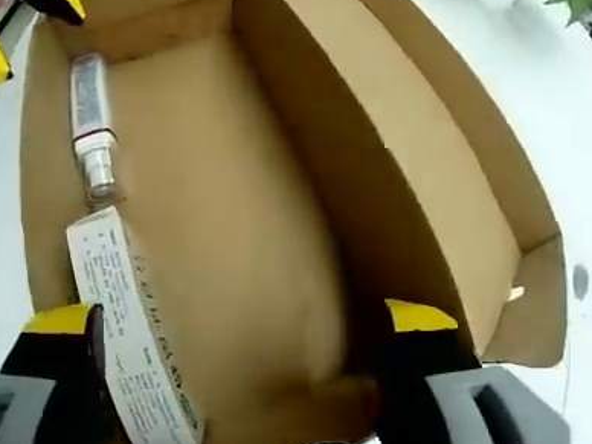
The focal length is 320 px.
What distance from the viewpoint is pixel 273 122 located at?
22.3 centimetres

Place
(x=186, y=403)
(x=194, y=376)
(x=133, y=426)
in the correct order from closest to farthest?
(x=133, y=426)
(x=186, y=403)
(x=194, y=376)

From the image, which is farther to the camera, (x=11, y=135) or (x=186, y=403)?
(x=11, y=135)

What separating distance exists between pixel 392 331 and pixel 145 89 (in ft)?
0.767

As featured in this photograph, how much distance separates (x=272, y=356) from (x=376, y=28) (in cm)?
26.2

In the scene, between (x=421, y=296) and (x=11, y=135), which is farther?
(x=11, y=135)

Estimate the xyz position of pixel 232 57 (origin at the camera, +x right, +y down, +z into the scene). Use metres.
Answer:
(-0.049, -0.135, 0.236)

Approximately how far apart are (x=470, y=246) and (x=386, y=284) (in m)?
0.048

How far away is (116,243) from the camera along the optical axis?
0.403 feet

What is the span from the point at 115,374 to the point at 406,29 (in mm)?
321

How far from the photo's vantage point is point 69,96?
0.572 feet

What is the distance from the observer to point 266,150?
21.6cm

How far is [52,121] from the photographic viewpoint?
141mm

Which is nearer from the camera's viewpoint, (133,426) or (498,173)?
(133,426)

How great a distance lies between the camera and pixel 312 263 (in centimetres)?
19.9

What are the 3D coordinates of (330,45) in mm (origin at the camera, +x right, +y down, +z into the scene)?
(21, -91, 150)

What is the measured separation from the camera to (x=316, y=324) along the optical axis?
18.8cm

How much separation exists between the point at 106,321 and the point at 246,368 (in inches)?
3.50

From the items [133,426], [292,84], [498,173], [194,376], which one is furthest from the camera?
[498,173]

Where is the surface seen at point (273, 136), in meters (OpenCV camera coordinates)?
(-0.015, -0.060, 0.220)

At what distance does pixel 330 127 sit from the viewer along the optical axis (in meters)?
0.167

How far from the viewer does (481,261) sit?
0.143 metres

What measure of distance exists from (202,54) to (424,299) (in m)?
0.242
